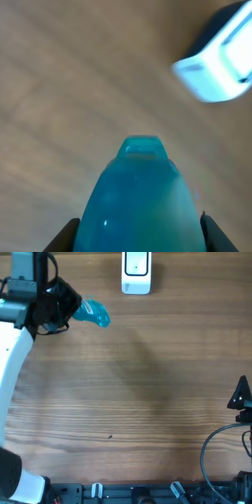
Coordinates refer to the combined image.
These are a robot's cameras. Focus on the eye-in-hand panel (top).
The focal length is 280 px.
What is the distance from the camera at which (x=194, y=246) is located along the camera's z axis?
2.69 inches

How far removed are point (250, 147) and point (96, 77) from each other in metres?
0.33

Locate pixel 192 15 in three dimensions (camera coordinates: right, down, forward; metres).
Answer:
(0.094, -0.157, 0.391)

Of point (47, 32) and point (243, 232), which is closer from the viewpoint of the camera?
point (47, 32)

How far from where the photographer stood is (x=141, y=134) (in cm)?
37.1

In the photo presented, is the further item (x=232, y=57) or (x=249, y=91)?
(x=249, y=91)

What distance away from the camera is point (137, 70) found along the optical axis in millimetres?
357

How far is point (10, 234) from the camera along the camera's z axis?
30.1cm

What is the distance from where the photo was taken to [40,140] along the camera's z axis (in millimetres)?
305

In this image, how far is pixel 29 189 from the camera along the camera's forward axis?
30.6 cm

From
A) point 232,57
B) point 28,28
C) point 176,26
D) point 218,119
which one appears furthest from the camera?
point 218,119

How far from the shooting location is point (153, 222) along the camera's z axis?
67 mm

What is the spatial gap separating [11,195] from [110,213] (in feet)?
0.86

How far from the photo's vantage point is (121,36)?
340 mm

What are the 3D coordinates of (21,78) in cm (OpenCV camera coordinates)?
(-10.6, -4.8, 28.9)

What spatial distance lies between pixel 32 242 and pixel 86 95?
7.04 inches

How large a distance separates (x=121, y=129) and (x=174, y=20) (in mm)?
166
